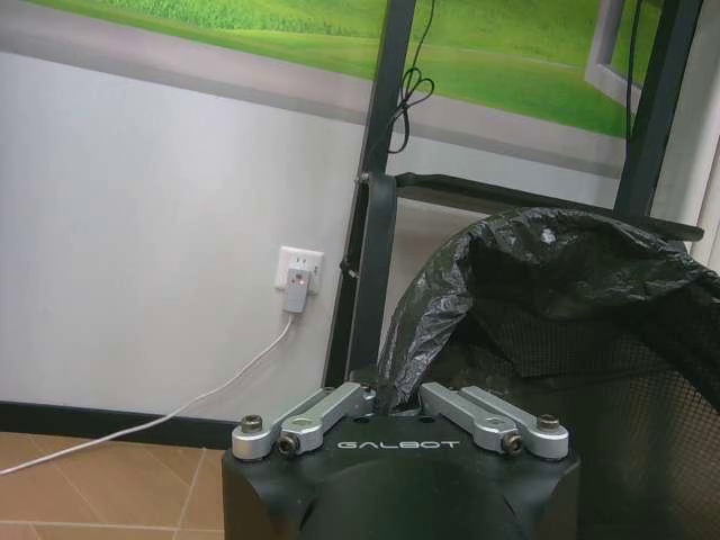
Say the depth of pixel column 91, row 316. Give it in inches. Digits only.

32.8

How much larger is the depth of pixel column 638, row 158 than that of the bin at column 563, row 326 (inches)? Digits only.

22.4

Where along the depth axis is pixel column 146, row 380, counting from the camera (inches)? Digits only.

34.2

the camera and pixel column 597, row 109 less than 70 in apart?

yep

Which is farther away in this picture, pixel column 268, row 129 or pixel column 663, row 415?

pixel column 268, row 129

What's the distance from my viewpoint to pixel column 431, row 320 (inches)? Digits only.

7.5

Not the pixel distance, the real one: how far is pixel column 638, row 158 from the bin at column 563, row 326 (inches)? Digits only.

29.2

